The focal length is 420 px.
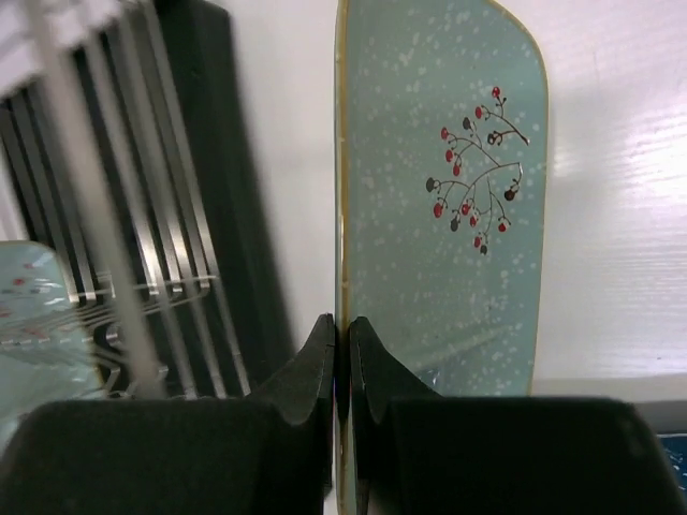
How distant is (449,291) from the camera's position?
0.201 meters

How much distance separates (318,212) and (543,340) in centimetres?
17.1

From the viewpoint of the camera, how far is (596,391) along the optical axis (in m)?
0.241

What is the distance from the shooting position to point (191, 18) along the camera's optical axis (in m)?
0.277

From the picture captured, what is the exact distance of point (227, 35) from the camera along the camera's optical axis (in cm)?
29.8

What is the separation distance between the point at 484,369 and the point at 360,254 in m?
0.098

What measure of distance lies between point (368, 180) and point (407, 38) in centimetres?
6.7

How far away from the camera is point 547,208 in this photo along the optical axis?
0.233 m

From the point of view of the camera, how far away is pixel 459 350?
203 mm

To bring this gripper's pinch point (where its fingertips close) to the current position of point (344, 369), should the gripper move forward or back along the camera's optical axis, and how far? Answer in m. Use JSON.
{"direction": "back", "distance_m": 0.029}

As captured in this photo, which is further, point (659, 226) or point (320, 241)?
point (320, 241)

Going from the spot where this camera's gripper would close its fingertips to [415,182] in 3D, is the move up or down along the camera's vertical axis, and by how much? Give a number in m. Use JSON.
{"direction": "up", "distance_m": 0.057}

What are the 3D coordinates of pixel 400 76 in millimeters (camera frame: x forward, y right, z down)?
(183, 22, -81)

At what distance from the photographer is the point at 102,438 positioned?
0.107 feet

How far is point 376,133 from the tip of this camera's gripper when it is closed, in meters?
0.082

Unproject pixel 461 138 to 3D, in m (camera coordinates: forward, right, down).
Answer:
(0.203, 0.053, -0.060)

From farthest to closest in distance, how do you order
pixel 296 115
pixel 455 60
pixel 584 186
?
pixel 296 115, pixel 584 186, pixel 455 60

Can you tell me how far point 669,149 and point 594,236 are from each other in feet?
0.173

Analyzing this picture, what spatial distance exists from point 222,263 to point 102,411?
0.944 ft

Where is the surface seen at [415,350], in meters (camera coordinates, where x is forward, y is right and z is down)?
(0.185, 0.028, 0.038)

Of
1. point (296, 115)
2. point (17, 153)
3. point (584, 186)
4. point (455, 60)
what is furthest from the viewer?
point (17, 153)

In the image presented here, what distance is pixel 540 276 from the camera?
0.238m

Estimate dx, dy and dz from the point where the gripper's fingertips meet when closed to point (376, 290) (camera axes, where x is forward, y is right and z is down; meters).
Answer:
(0.023, 0.013, -0.010)

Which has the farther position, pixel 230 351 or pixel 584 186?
pixel 230 351

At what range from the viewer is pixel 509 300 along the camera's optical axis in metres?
0.227

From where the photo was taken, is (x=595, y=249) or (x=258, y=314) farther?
(x=258, y=314)
